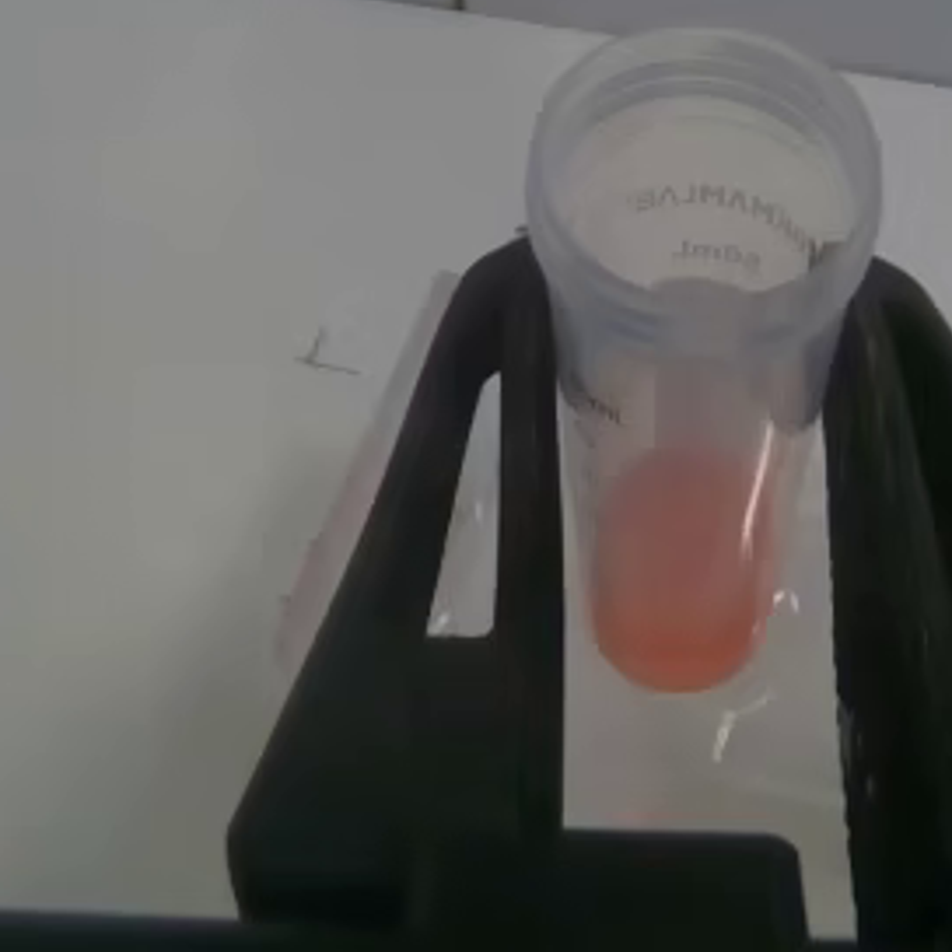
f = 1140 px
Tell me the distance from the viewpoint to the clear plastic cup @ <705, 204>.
12.5 cm
